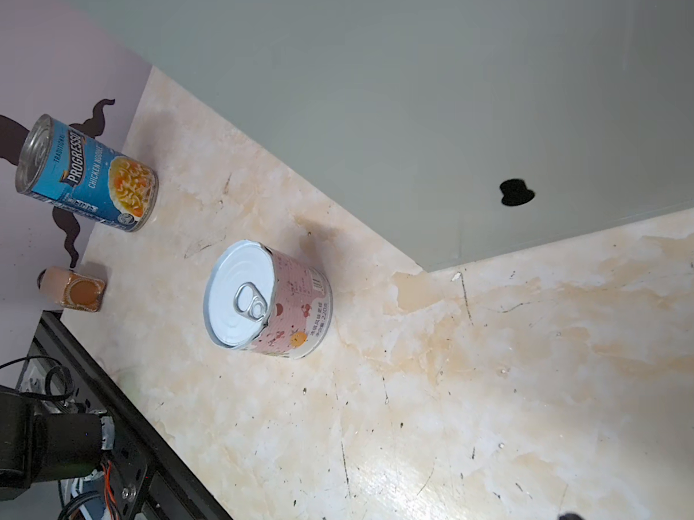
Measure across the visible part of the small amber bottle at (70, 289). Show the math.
Actual size ~ 9.0 cm
Edges: (38, 281), (102, 298)
Apparent size = sqrt((102 - 38)**2 + (298 - 281)**2) = 66 px
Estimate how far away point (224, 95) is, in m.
0.118
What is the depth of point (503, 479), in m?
0.217
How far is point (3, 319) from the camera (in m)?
0.579
